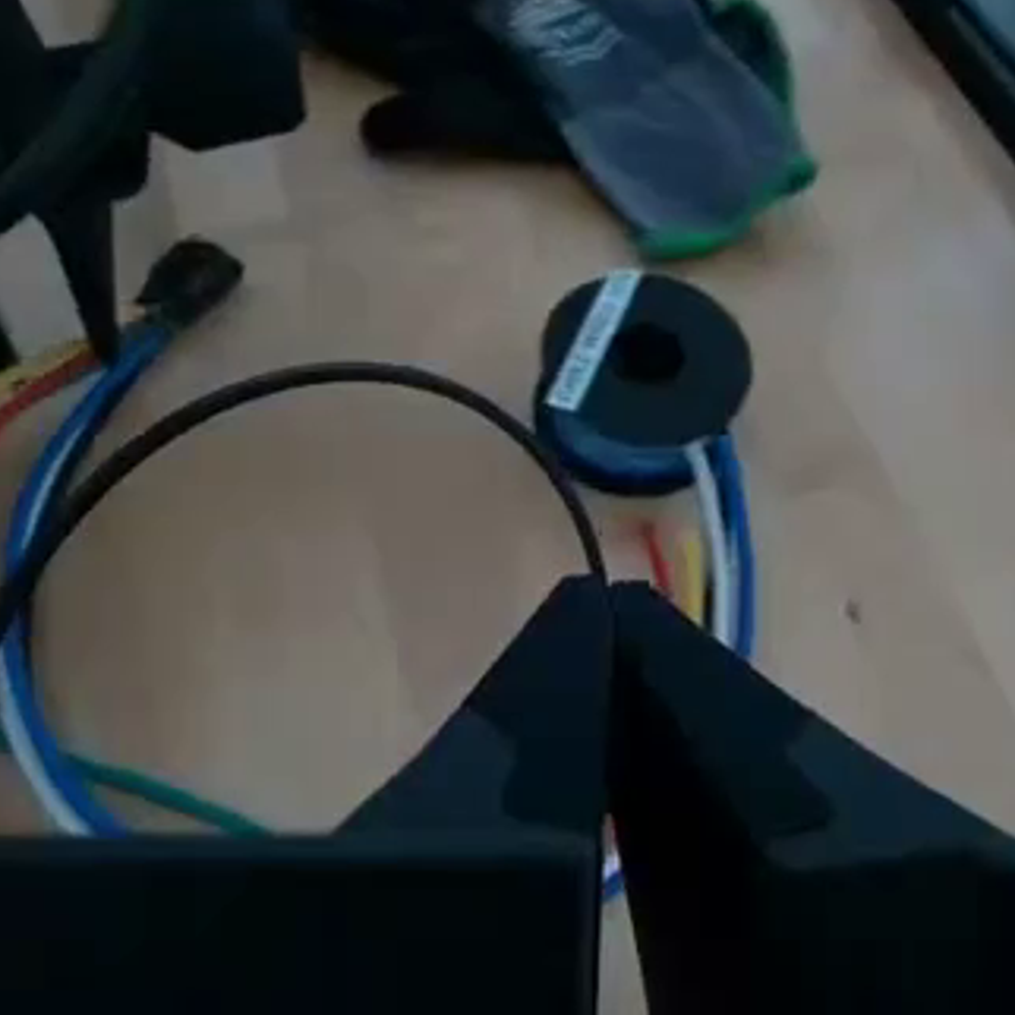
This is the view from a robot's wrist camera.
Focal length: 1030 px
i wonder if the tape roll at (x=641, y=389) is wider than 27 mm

yep

